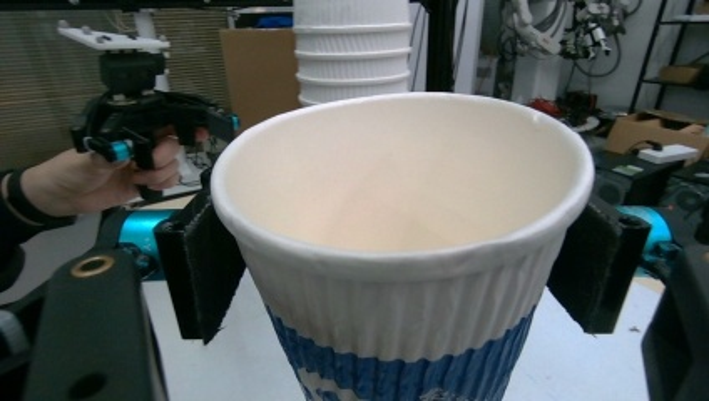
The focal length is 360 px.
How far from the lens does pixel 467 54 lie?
221.0cm

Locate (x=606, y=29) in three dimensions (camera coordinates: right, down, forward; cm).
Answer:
(180.0, -122.2, 258.0)

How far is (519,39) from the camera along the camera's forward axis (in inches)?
101.58

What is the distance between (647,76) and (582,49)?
60.9 centimetres

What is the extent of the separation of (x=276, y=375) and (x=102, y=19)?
8.171 feet

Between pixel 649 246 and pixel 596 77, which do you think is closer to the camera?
pixel 649 246

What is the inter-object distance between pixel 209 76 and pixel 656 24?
292.6cm

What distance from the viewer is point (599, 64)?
9.697 ft

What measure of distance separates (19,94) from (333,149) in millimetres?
2780

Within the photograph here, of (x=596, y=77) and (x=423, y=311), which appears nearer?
(x=423, y=311)

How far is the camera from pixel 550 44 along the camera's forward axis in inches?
98.00

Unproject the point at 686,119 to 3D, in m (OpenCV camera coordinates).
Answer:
(2.015, -0.489, 2.193)

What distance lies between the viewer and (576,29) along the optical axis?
2.673 metres

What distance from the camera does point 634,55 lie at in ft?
9.058

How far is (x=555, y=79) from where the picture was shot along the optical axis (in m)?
2.829

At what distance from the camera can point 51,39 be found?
200.8 cm

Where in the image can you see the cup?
[402,251]

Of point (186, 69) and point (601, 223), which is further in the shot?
point (186, 69)
